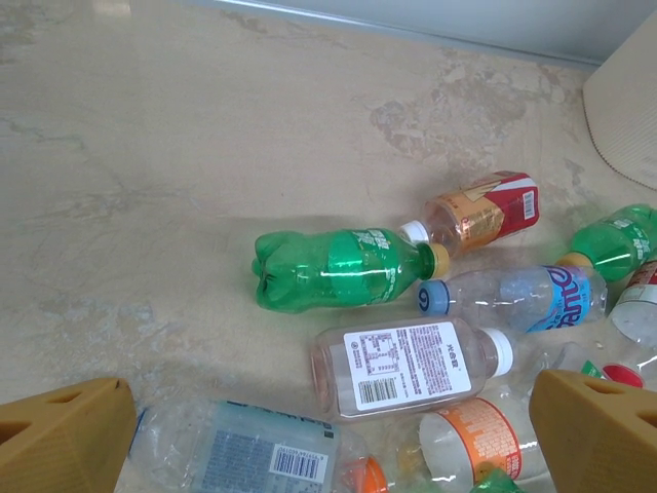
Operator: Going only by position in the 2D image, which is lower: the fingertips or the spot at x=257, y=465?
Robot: the spot at x=257, y=465
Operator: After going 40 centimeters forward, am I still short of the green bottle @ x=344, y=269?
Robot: nope
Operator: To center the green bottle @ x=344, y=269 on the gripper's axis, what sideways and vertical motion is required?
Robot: right: 1.2 centimeters, down: 7.2 centimeters
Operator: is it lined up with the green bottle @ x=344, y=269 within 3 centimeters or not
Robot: nope
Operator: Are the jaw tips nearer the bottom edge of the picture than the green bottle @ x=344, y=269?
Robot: yep
